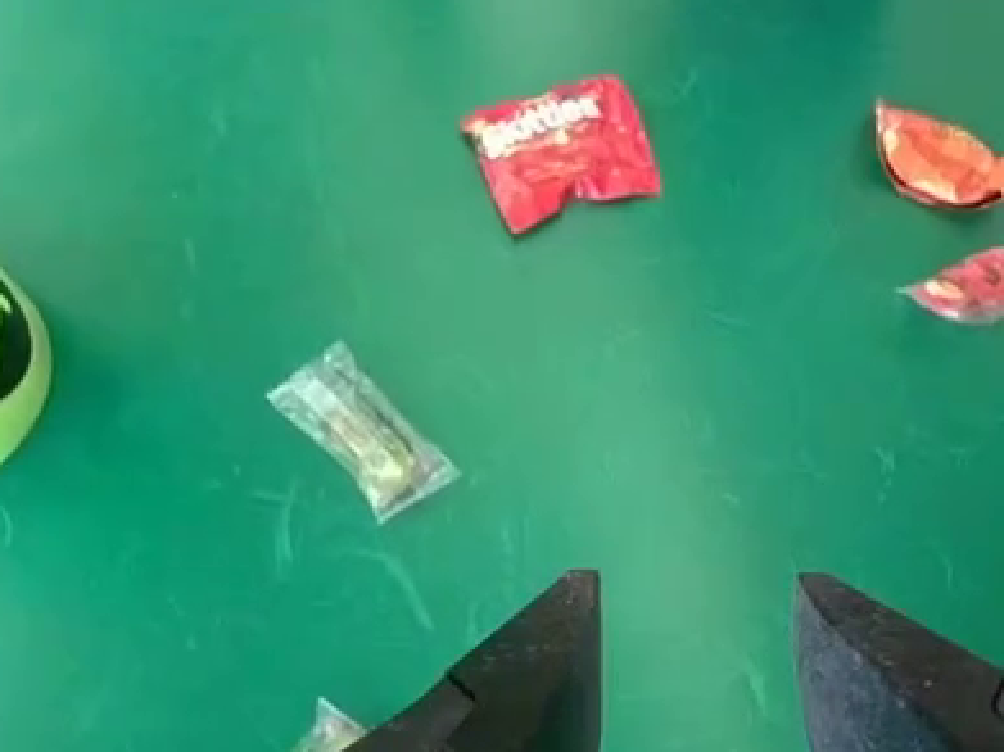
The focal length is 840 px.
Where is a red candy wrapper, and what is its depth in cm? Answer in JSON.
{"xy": [558, 142], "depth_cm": 38.4}
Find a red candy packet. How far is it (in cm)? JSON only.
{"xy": [982, 288], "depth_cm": 38.3}
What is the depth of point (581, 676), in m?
0.080
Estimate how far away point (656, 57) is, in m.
0.414
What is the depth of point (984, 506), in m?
0.370
